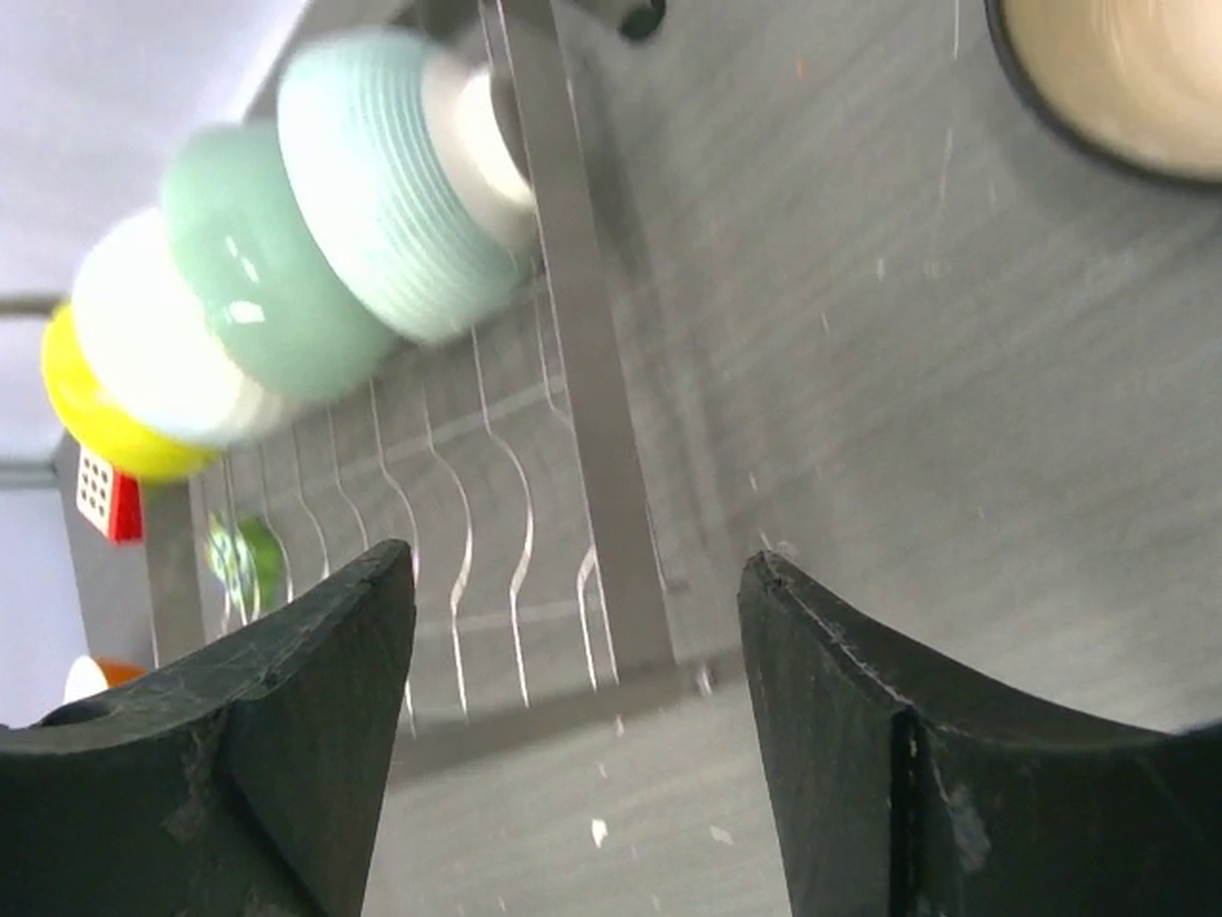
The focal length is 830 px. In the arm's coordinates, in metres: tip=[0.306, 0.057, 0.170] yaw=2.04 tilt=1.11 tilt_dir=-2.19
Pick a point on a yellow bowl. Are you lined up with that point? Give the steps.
Yellow bowl: at (138, 449)
Spot straight below the gripper: (914, 540)
Offset right in the image ≈ -0.336 m
Offset up in the image ≈ 0.039 m
Image right, in the arm's axes = (cos(yaw), sin(yaw)) = (cos(2.04), sin(2.04)) = (-0.452, 0.892)
Image up, in the arm's axes = (-sin(yaw), cos(yaw)) = (-0.892, -0.452)
Move = offset right × image right + offset up × image up = -0.336 × (-0.452, 0.892) + 0.039 × (-0.892, -0.452) = (0.117, -0.317) m
New position = tip + move = (0.306, 0.057) + (0.117, -0.317) = (0.423, -0.260) m
Length of the move = √(0.117² + (-0.317)²) = 0.338 m
Lined up (within 0.02 m)? 0.338 ≥ 0.02, so no
